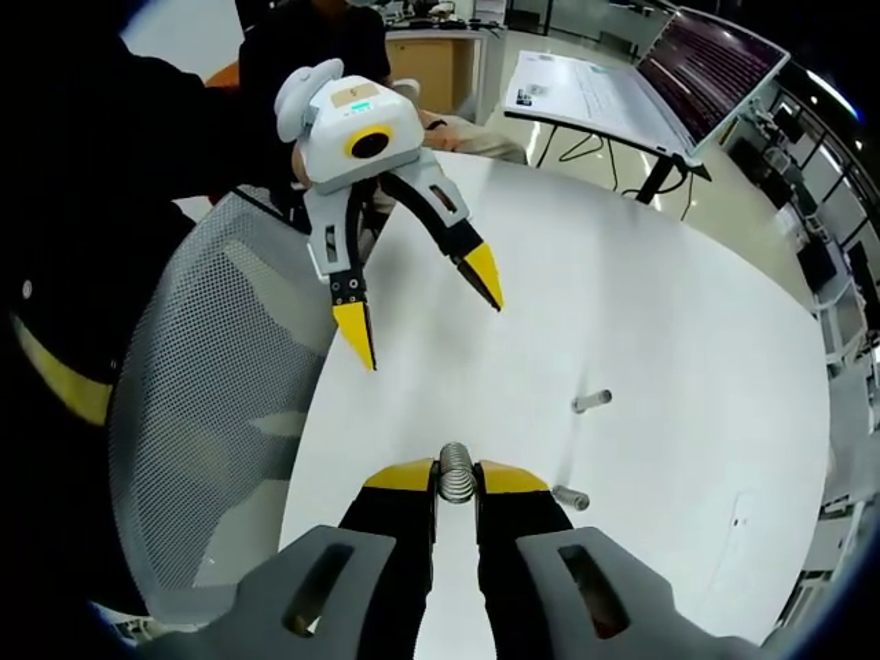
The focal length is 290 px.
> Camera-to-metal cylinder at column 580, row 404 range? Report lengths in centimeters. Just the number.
25.4
